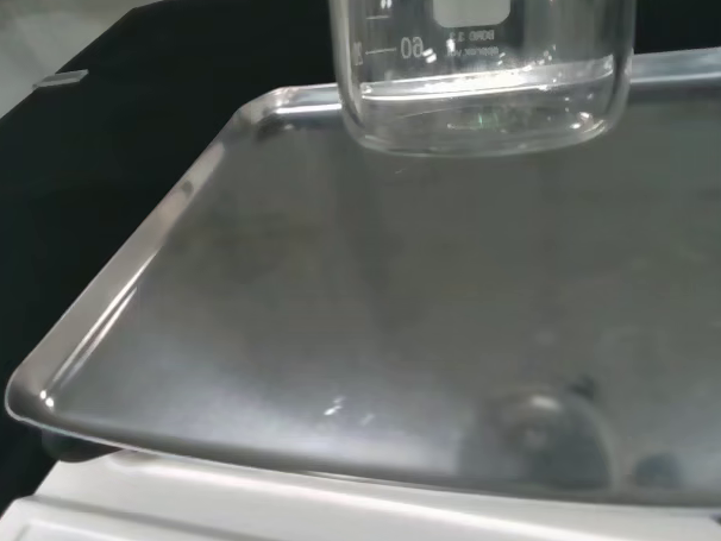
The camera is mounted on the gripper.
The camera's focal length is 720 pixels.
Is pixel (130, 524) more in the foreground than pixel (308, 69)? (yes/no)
Yes.
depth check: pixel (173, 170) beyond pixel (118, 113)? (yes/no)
No.
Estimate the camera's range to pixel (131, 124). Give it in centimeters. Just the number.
47.7
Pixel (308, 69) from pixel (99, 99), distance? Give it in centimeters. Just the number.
16.0
